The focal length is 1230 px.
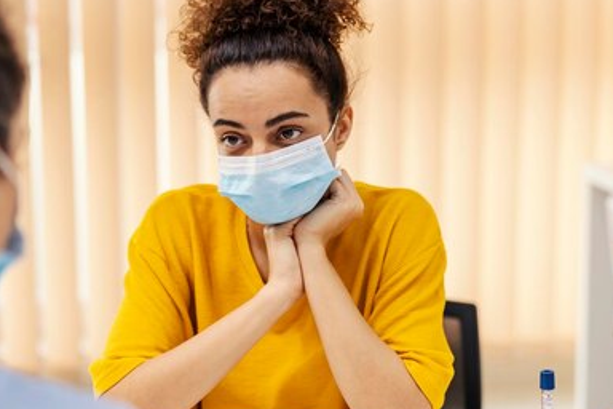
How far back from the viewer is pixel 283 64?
1713 millimetres

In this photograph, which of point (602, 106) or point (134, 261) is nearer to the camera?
point (134, 261)

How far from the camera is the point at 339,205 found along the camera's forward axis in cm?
175

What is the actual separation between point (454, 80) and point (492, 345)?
79 centimetres

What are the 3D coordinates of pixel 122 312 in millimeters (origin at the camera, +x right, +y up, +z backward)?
(-259, -151, -1738)

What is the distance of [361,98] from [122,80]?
2.13 ft

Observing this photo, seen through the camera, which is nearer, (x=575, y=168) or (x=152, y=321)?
(x=152, y=321)

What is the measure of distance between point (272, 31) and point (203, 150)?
65.6 inches

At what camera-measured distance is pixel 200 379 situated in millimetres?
1616

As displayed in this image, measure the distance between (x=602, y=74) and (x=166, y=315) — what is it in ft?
6.95

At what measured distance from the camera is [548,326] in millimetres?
3624

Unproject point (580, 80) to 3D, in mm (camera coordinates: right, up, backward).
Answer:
(778, 352, -3492)

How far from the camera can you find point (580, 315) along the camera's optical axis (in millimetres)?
3274

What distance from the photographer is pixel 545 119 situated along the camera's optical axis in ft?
11.5

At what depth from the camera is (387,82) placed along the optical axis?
3.39 meters

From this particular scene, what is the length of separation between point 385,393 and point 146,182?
1877 millimetres

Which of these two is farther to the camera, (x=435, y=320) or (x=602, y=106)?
(x=602, y=106)

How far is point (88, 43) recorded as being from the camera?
3275 millimetres

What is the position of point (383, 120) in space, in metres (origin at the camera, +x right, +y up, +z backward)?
(0.21, 0.23, -3.41)

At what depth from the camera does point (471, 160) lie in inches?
137

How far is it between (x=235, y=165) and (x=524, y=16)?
1.94 m
